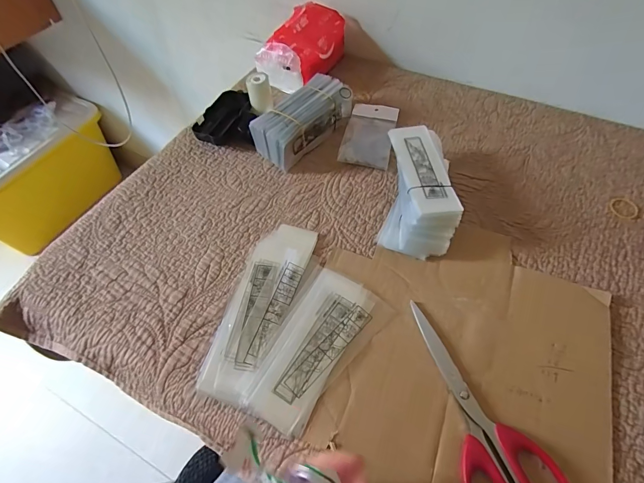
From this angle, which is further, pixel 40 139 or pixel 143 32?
pixel 40 139

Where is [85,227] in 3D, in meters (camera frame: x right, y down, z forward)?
(-0.293, -0.017, 0.434)

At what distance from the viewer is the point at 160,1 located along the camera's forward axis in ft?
2.546

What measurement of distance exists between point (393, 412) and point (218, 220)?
0.293 metres

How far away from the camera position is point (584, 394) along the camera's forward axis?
313 millimetres

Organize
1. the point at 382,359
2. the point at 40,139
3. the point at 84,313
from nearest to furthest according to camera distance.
1. the point at 382,359
2. the point at 84,313
3. the point at 40,139

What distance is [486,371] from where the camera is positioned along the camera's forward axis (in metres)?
0.329

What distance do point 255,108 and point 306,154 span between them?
4.34 inches

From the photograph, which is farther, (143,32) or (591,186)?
(143,32)

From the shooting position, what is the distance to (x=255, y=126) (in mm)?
466

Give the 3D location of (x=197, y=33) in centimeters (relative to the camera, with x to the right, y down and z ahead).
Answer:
(-28.9, -48.4, 81.5)

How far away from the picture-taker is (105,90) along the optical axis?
1.210m

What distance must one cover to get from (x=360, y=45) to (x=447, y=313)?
1.676 feet

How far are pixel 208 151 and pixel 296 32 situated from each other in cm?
23.7

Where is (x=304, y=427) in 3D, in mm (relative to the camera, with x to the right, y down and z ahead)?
(-15, 161, 304)

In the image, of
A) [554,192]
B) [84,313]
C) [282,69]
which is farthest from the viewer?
[282,69]

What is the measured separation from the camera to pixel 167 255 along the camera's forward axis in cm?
41.2

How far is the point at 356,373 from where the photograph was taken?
1.078 ft

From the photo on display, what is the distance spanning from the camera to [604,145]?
496 millimetres

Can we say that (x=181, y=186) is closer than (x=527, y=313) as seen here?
No

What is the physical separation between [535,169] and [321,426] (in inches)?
16.80

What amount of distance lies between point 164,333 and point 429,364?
0.866 feet

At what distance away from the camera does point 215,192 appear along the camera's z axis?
1.537 ft
